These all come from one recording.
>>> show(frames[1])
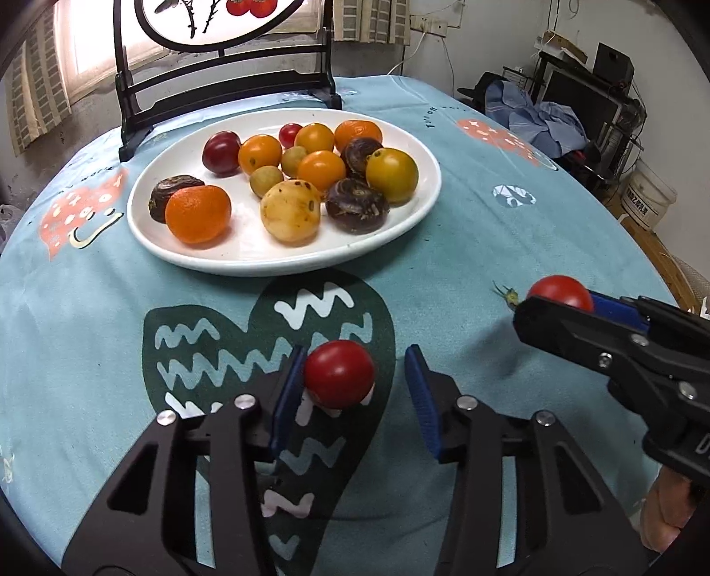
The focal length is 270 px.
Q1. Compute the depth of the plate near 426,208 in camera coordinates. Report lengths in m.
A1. 0.153

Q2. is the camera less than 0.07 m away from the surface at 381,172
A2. Nope.

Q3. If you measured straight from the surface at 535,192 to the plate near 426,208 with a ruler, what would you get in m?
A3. 0.183

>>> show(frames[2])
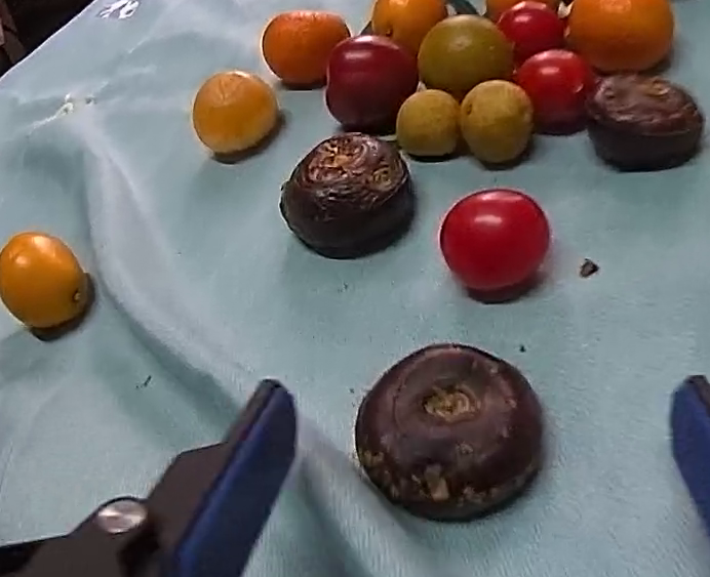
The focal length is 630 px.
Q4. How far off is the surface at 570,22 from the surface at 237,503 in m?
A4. 0.228

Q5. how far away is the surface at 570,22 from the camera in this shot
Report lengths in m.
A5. 0.235

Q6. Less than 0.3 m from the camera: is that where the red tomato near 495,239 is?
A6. Yep.

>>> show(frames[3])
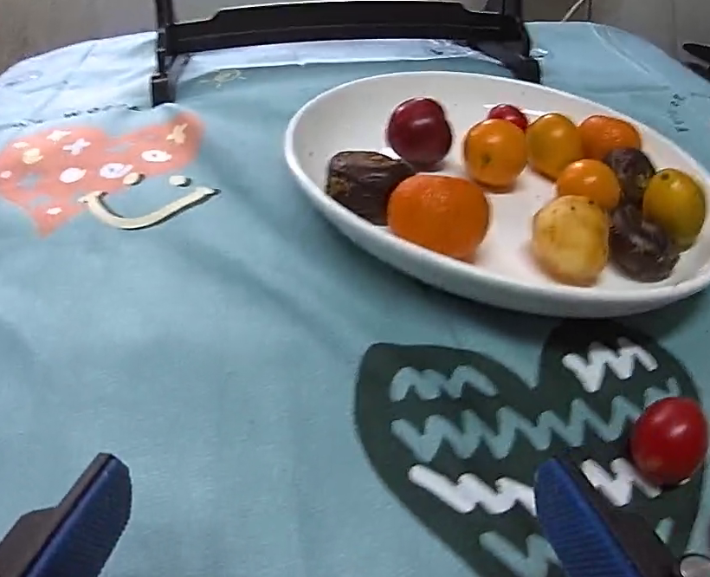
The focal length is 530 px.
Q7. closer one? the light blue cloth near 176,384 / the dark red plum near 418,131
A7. light blue cloth

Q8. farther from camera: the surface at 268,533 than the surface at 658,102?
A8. Nope.

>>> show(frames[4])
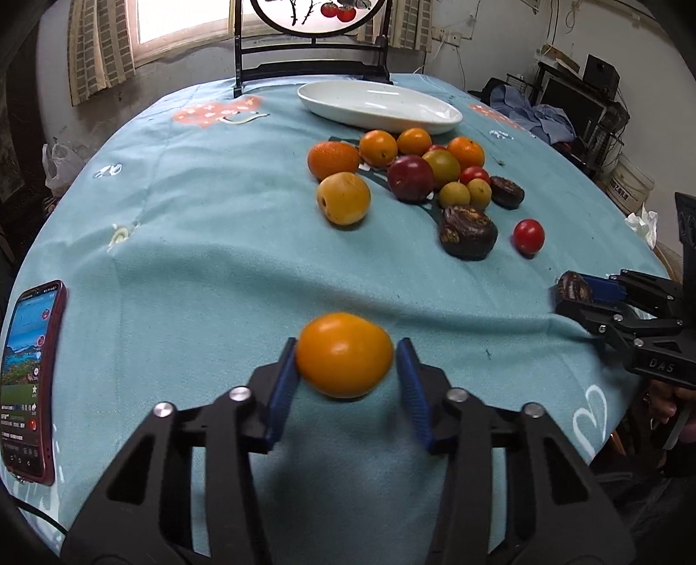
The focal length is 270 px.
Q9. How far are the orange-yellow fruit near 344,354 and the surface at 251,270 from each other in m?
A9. 0.076

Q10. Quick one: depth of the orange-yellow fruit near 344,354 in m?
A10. 0.095

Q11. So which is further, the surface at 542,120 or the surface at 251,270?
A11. surface at 542,120

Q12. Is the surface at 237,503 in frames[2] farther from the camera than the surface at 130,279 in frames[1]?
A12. Nope.

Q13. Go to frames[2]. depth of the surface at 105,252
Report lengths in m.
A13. 0.233

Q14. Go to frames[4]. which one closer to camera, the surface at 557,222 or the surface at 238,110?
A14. surface at 557,222

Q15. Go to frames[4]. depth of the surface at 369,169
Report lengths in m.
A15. 0.245

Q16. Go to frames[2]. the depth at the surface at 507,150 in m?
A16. 0.211

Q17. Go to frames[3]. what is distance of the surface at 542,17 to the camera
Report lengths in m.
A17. 1.056

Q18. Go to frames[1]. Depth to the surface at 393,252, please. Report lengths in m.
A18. 0.177

